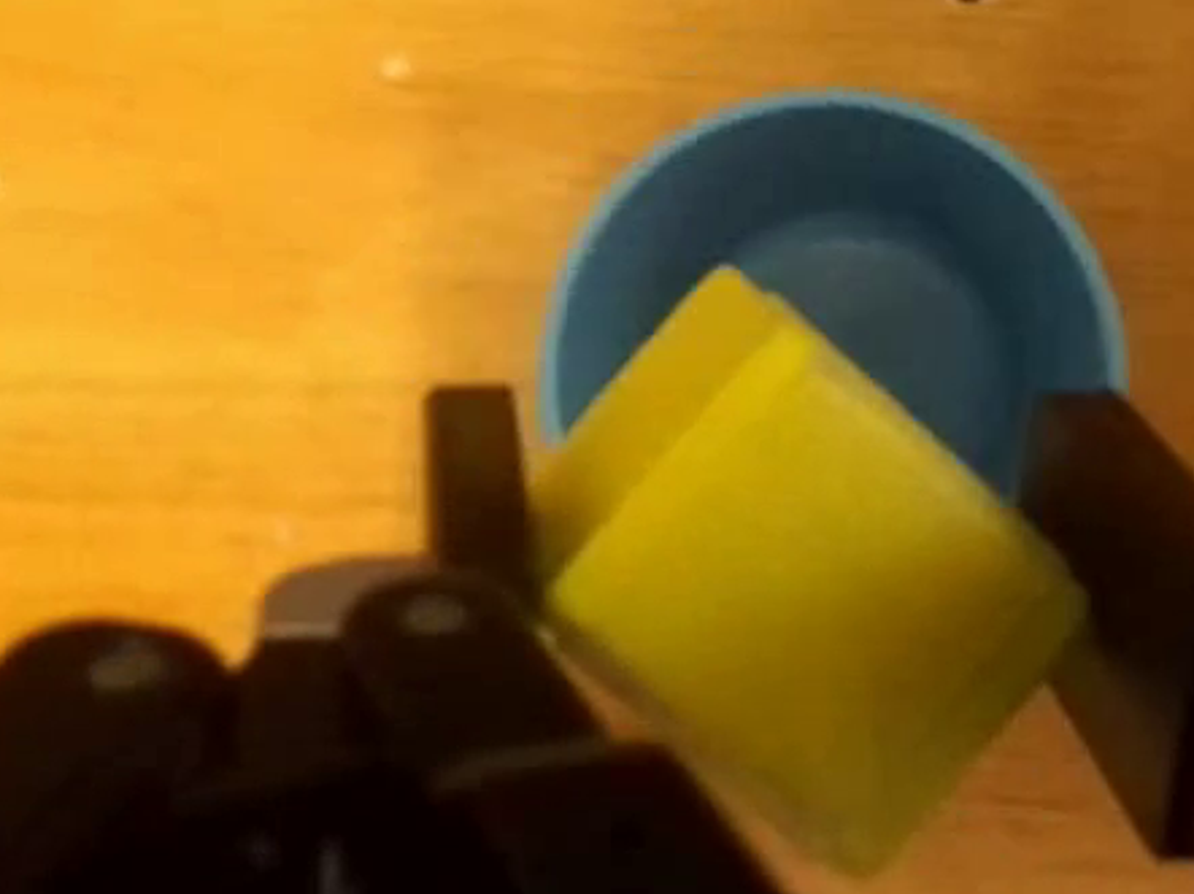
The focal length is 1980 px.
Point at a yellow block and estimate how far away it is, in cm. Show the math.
Pixel: (817, 595)
Opposite edges: (597, 401), (976, 747)
Apparent size = sqrt((976 - 597)^2 + (747 - 401)^2) = 513 px
Physical size ≈ 3.9 cm
Distance = focal length * physical size / apparent size = 1980 * 3.9 / 513 = 15.1 cm
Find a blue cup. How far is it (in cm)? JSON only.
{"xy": [838, 190], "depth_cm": 30.8}
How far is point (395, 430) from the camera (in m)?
0.36
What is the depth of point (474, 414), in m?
0.16
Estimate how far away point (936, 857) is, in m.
0.33
